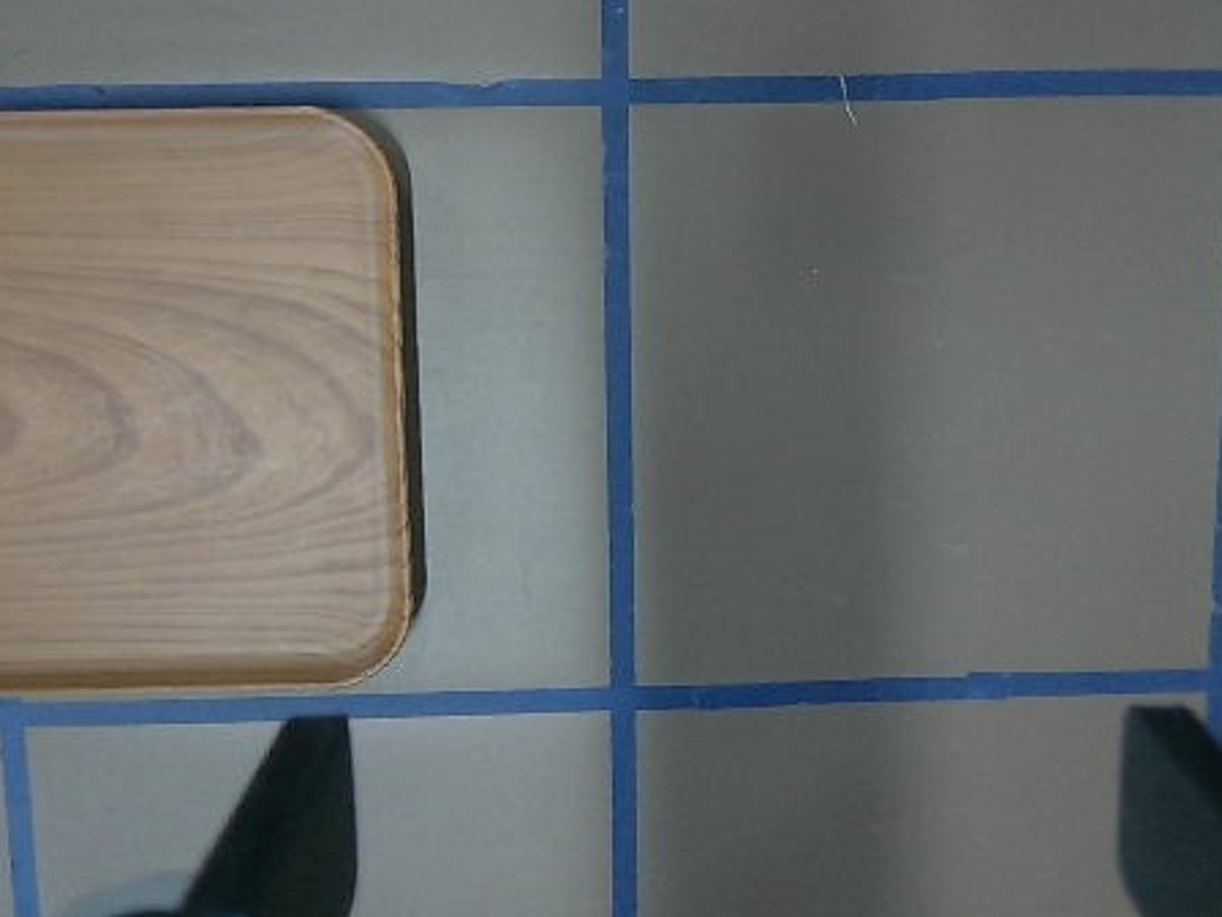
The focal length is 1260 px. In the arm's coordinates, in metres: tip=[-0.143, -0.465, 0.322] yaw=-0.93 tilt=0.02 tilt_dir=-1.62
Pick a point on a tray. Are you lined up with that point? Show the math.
Tray: pixel (83, 355)
Where the gripper would land: (648, 336)
Gap right in the image ~ -0.216 m
Gap up in the image ~ -0.005 m
Image right, in the arm's axes = (cos(yaw), sin(yaw)) = (cos(-0.93), sin(-0.93)) = (0.598, -0.802)
Image up, in the arm's axes = (-sin(yaw), cos(yaw)) = (0.802, 0.598)
Move = gap right * image right + gap up * image up = -0.216 * (0.598, -0.802) + (-0.005) * (0.802, 0.598) = (-0.133, 0.170) m
Target = tip + move = (-0.143, -0.465) + (-0.133, 0.170) = (-0.276, -0.295) m
Distance to move = sqrt((-0.133)**2 + 0.170**2) = 0.216 m
Lined up (within 0.02 m)? 0.216 >= 0.02, so no
